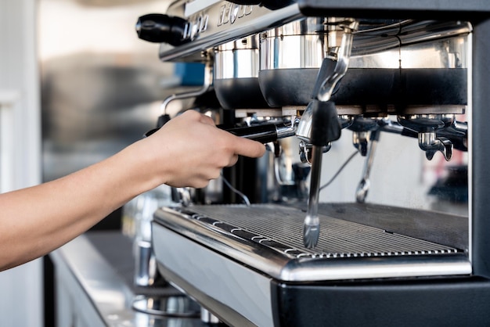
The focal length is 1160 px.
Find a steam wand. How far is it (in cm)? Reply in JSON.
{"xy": [323, 124], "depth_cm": 112.8}
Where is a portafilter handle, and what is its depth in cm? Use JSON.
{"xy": [255, 131], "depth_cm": 130.8}
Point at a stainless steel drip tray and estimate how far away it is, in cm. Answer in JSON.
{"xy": [300, 263], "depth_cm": 115.6}
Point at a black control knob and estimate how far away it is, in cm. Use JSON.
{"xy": [161, 29], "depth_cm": 151.3}
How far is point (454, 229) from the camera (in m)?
1.266
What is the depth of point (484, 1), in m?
1.162
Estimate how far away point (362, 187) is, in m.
1.515
